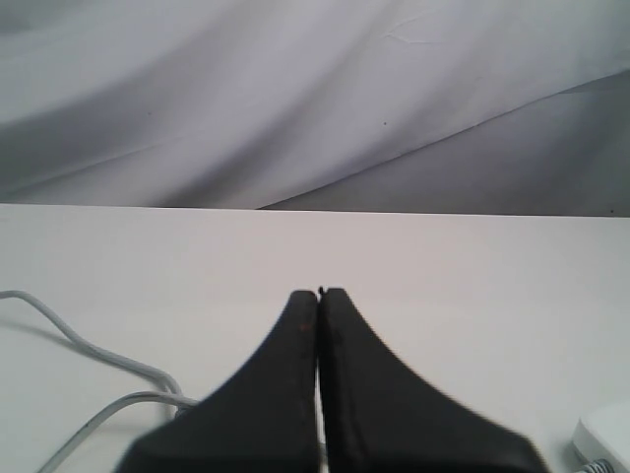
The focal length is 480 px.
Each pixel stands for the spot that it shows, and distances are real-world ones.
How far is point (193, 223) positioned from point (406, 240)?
0.290 metres

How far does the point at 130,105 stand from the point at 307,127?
30.8 cm

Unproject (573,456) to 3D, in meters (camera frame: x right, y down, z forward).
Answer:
(0.179, 0.166, 0.337)

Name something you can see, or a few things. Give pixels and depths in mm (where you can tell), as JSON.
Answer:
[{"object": "strip", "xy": [609, 436], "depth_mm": 320}, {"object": "cord", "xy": [94, 351]}]

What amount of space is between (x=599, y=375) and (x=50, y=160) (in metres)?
0.853

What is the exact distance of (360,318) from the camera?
9.9 centimetres

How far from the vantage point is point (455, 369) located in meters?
0.416

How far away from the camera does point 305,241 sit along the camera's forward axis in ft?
2.055

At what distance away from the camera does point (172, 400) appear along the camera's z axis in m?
0.372

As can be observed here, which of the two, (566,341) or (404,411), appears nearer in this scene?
(404,411)

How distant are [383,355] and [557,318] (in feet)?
1.538

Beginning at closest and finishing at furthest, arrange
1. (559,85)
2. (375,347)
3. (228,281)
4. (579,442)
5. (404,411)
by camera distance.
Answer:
(404,411)
(375,347)
(579,442)
(228,281)
(559,85)

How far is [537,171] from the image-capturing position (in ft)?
3.248

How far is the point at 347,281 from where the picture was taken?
0.541m

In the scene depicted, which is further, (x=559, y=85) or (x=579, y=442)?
(x=559, y=85)

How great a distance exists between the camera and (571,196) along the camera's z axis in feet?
3.334

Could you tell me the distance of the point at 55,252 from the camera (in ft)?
1.927

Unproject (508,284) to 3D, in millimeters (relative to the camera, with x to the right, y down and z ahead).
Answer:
(218, 78, 545)
